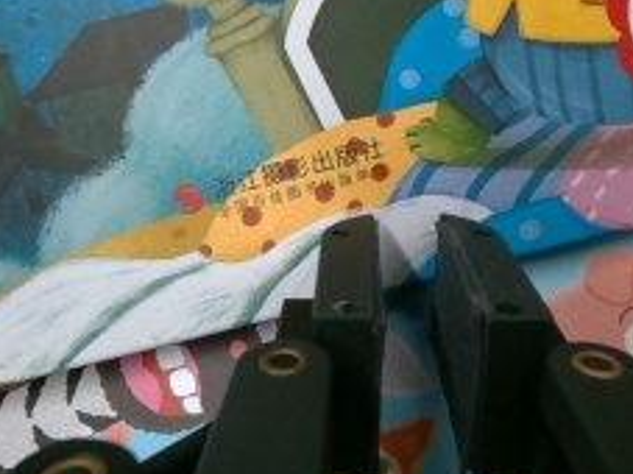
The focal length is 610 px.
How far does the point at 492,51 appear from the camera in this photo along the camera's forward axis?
0.10 m

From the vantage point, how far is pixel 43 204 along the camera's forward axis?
103 mm

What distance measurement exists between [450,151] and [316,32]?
0.03m

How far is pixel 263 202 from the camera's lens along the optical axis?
0.10 meters

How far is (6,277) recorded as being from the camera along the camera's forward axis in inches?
4.07

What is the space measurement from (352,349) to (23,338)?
62 millimetres

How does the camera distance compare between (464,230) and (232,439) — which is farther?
(464,230)

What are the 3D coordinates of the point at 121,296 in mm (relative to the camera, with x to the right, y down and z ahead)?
(-32, 10, 102)

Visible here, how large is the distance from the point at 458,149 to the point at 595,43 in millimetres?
27

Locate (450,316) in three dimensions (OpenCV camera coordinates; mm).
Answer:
(18, 11, 83)

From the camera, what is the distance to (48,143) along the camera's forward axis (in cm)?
10.2

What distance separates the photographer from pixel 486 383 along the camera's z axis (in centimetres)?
6.8

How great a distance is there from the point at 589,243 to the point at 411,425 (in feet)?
0.15

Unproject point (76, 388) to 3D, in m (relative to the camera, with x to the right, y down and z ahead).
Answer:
(-0.045, 0.029, 0.117)

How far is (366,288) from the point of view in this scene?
0.07 m

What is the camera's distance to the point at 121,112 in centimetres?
10.1

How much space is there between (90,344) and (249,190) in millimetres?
39

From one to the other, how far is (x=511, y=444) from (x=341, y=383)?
0.02m

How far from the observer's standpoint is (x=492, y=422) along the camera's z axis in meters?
0.07

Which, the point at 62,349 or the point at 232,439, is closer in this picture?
the point at 232,439
